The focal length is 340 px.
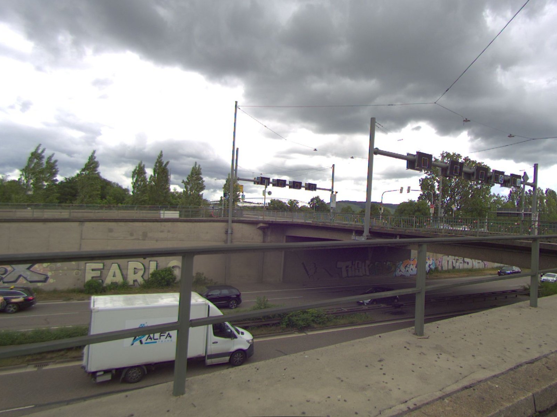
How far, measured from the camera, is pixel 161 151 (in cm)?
4886

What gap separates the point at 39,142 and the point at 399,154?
1470 inches

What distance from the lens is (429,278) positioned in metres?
44.8

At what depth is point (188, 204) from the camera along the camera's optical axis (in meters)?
43.9

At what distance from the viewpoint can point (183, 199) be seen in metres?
44.8

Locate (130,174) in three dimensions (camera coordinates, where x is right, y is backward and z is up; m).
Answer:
(-17.60, -41.45, 3.86)

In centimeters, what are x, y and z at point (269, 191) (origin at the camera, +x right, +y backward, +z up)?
(-93, -3693, 172)

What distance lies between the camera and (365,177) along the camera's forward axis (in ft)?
81.7

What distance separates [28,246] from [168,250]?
10.7 m

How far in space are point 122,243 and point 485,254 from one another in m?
28.2

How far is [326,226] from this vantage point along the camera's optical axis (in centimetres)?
3180

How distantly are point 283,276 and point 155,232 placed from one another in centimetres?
1450

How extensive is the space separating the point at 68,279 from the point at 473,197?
7928 centimetres

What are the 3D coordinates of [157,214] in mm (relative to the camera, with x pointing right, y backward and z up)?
(-13452, -38558, -681)

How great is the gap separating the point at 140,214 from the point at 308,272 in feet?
65.4

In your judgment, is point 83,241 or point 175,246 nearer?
point 83,241

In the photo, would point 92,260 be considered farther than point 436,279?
No

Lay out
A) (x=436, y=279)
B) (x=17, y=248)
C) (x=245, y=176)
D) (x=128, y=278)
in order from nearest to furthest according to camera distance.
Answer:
(x=17, y=248), (x=128, y=278), (x=436, y=279), (x=245, y=176)

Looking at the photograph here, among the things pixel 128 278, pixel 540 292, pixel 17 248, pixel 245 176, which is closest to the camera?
pixel 17 248

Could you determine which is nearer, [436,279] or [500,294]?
[500,294]

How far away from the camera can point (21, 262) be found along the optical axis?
90.1 ft

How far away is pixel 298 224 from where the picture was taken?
118 ft

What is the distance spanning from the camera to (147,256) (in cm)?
3179
